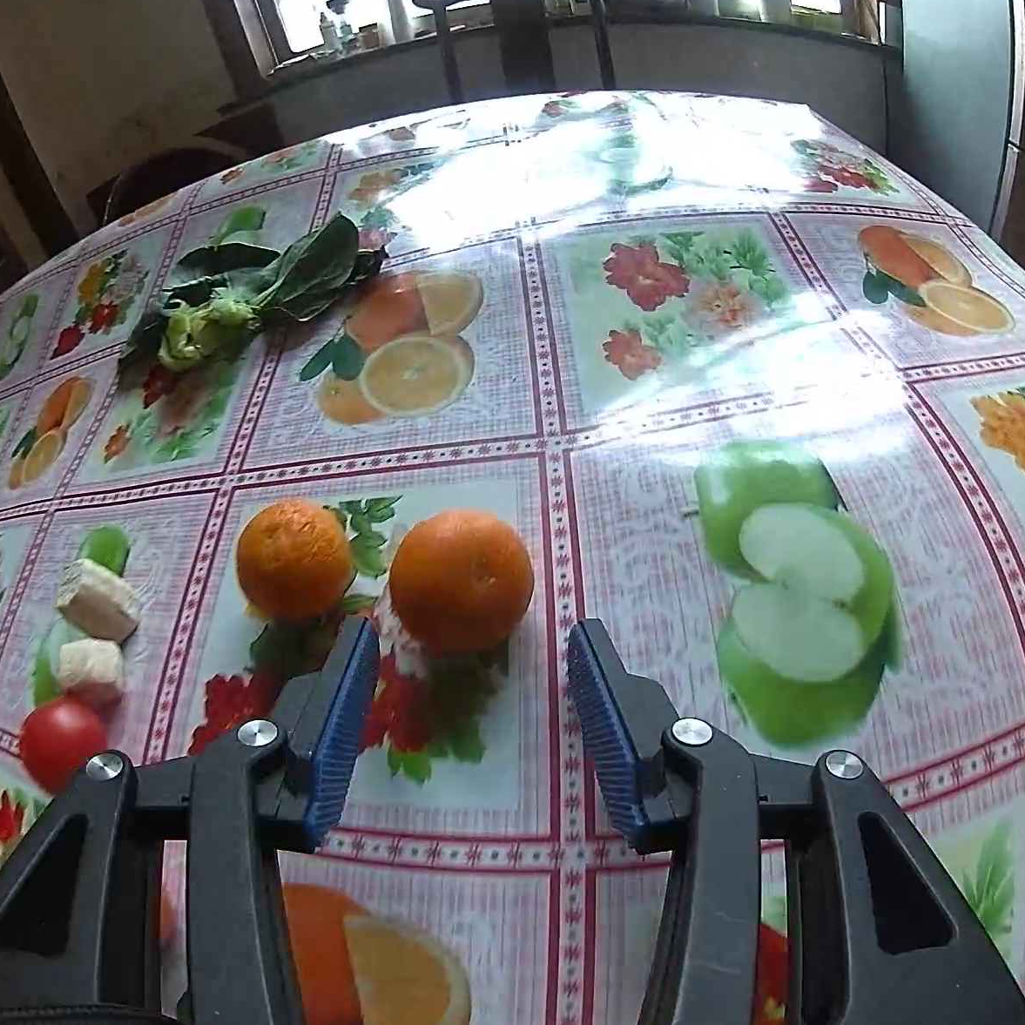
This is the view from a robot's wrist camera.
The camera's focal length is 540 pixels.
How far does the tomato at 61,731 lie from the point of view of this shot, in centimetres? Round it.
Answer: 12 centimetres
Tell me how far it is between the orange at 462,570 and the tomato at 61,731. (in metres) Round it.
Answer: 0.13 metres
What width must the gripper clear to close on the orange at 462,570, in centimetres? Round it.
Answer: 3 centimetres
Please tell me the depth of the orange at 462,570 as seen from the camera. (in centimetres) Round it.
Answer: 12 centimetres
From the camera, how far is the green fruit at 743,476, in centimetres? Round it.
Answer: 14 centimetres
